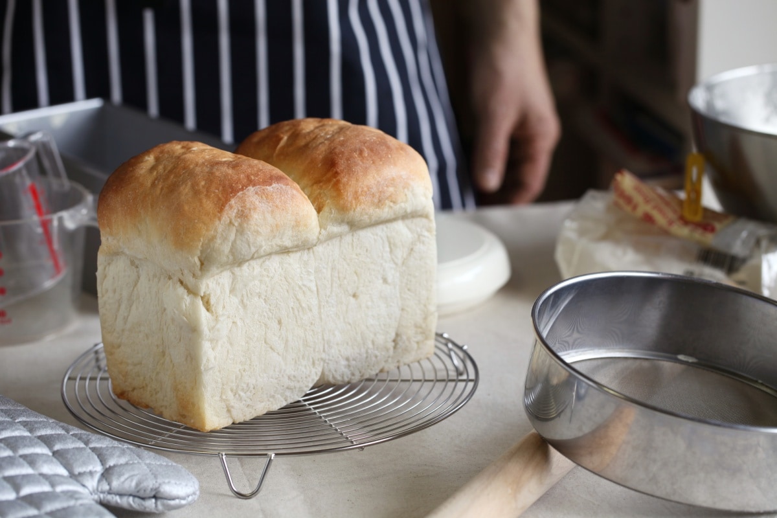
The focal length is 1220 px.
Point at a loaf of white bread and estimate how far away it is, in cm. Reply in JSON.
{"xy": [265, 268], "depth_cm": 65.0}
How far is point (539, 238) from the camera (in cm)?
97.6
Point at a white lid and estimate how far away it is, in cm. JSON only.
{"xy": [467, 264], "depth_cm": 84.0}
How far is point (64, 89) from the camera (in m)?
1.080
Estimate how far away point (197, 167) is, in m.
0.638
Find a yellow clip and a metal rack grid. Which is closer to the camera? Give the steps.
Yellow clip: pixel (693, 187), depth ≈ 85.8 cm
Metal rack grid: pixel (294, 420), depth ≈ 67.8 cm
Compare the depths: 67.8 < 85.8
Answer: metal rack grid
